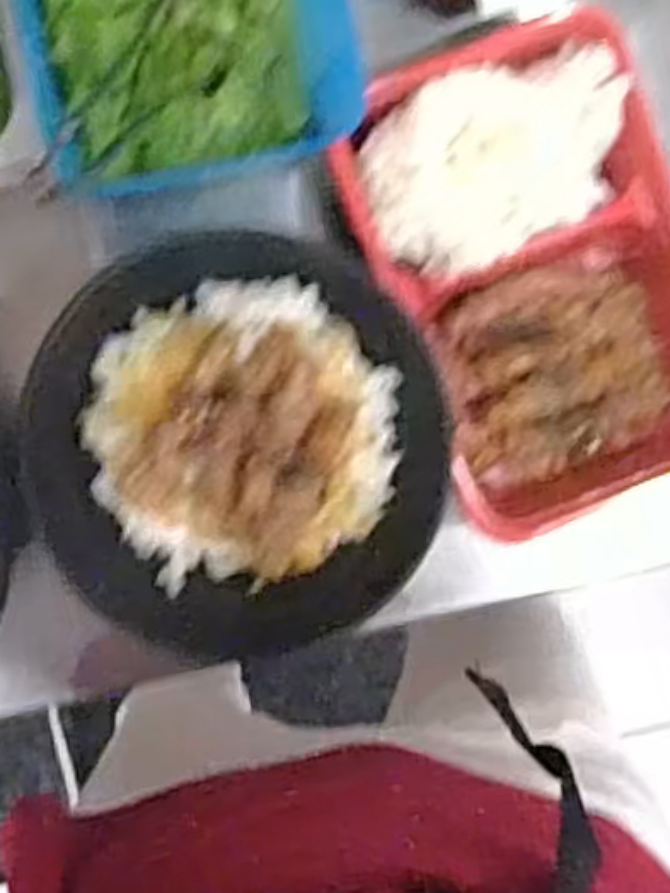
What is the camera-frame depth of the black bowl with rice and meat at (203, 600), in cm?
50.4
